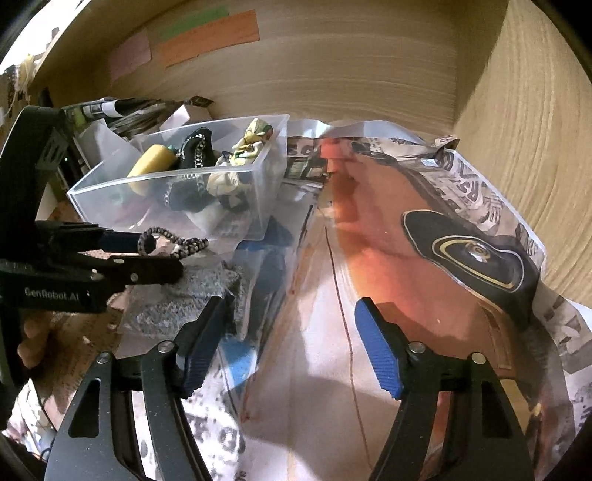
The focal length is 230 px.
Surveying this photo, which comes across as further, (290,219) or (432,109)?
(432,109)

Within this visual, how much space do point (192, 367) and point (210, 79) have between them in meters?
0.44

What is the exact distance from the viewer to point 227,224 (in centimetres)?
18.9

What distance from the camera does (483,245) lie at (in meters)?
0.17

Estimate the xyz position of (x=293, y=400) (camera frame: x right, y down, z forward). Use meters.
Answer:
(0.002, 0.076, 0.094)

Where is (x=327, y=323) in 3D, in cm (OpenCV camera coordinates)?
(2.2, 4.6, 12.7)

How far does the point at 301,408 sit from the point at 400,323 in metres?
0.07

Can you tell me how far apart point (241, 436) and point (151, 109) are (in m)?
0.46

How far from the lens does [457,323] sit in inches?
4.35

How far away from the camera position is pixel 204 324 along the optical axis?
0.282 feet

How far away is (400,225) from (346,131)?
0.22 meters

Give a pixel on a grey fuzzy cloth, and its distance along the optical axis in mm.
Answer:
[192,296], 133 mm

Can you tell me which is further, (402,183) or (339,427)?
(402,183)

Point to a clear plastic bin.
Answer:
(111,192)

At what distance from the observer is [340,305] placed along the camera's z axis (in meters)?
0.14

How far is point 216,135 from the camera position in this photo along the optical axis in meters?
0.30

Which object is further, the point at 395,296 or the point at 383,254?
the point at 383,254

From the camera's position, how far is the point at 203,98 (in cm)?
32.2

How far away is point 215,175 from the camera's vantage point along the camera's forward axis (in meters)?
0.15
